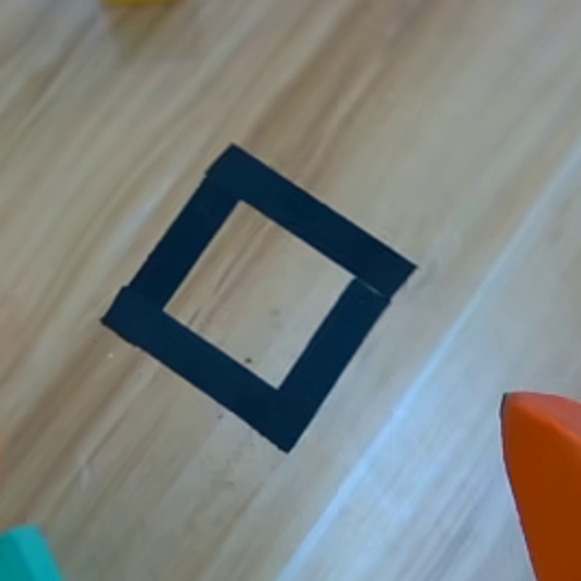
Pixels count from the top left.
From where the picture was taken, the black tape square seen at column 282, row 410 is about 37.7 cm away.
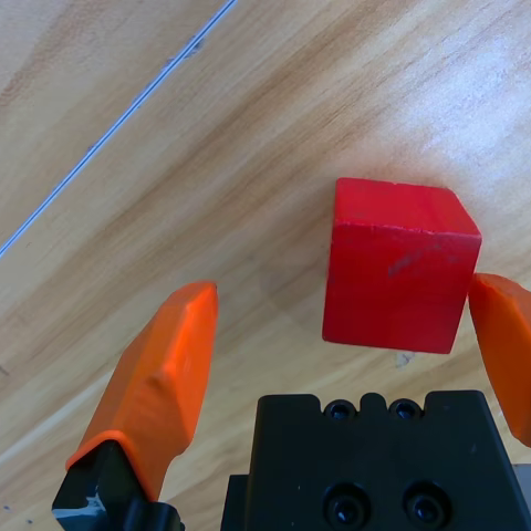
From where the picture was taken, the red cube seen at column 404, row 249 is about 11.6 cm away.
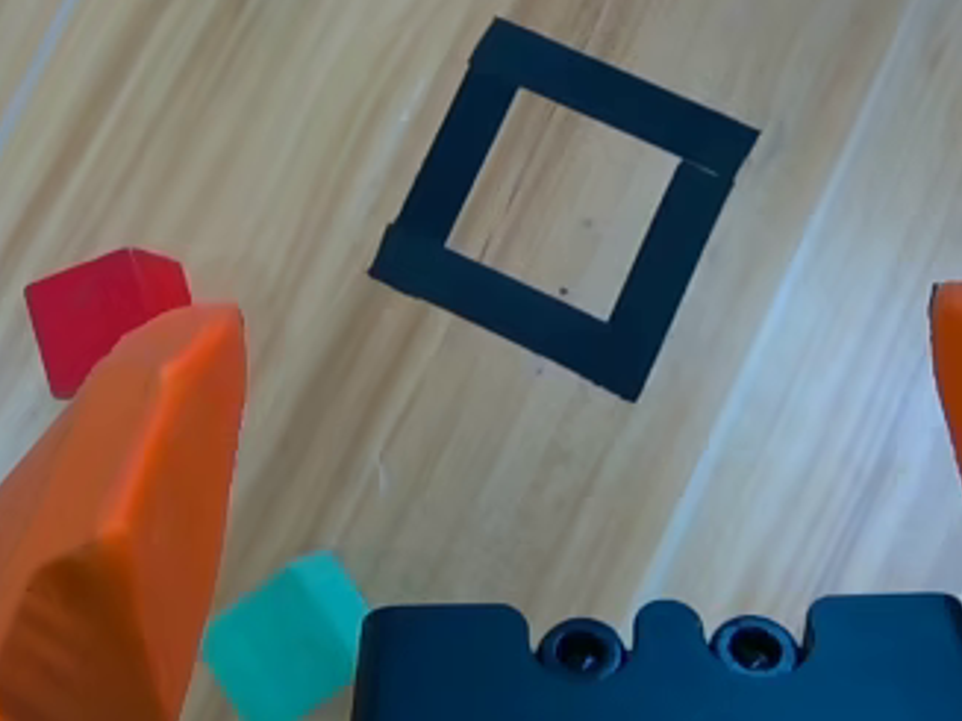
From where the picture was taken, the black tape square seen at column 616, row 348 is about 39.1 cm away.
